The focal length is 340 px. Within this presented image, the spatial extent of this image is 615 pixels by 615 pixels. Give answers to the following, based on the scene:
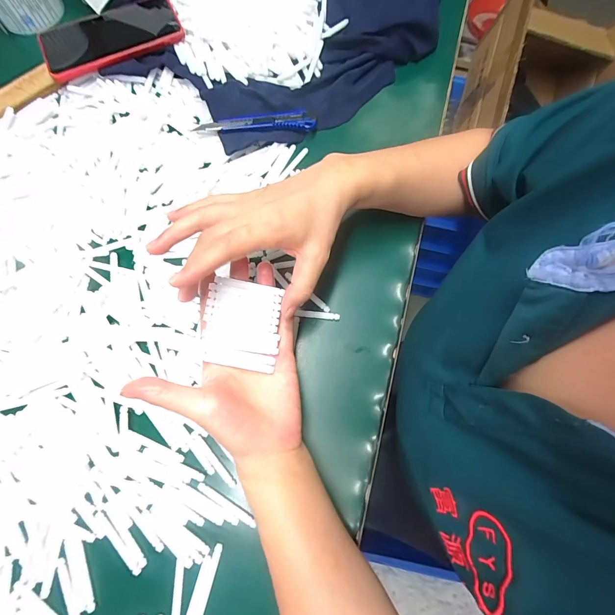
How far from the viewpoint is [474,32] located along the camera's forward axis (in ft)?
3.790

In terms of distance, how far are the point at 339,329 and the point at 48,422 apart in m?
0.277

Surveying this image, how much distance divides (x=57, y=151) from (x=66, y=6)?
25.1 cm

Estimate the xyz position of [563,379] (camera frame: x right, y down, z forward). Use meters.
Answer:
(0.137, 0.039, 0.182)

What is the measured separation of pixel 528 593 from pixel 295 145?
418mm

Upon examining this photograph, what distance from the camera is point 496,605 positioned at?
0.579 ft

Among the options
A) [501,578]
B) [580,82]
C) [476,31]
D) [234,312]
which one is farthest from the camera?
[476,31]

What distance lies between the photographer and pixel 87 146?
0.386 meters

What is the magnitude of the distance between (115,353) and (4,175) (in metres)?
0.243

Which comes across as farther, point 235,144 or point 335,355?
point 235,144

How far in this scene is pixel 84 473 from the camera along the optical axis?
0.287 m

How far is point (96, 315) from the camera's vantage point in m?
0.331

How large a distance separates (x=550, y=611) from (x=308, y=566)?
0.451ft

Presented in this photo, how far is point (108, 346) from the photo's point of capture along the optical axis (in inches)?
12.70

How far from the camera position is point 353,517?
290 mm

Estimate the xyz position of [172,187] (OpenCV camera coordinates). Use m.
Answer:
(-0.148, -0.132, 0.373)

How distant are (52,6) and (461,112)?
68.7 cm

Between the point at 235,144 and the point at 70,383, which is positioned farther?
the point at 235,144

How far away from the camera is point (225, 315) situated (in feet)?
0.885

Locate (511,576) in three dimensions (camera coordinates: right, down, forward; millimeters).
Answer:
(106, 139, 175)

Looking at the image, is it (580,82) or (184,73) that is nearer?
(184,73)

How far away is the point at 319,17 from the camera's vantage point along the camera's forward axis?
17.14 inches

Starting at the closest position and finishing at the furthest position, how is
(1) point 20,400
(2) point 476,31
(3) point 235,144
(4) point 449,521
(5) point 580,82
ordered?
1. (4) point 449,521
2. (1) point 20,400
3. (3) point 235,144
4. (5) point 580,82
5. (2) point 476,31
